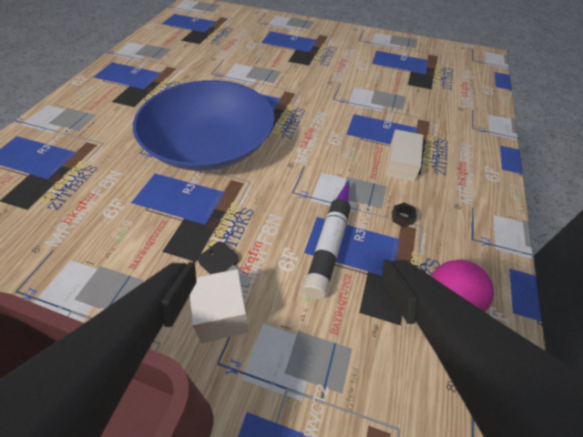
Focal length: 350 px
Distance from the jaw tips to the block at column 218, row 307 along the approach axis in inches? Answer in JSON.
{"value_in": 3.3}

Distance from the jaw tips to the block at column 404, row 156 along the approach axis in inches? Answer in JSON.
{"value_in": 9.0}

Distance from the jaw tips to the ball along the approach axis in inches? Answer in JSON.
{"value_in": 3.7}

Distance from the jaw tips to the nut along the approach axis in inches? Answer in JSON.
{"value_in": 7.5}

Distance from the jaw tips to the bowl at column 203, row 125 along the approach axis in inches? Answer in JSON.
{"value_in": 11.3}

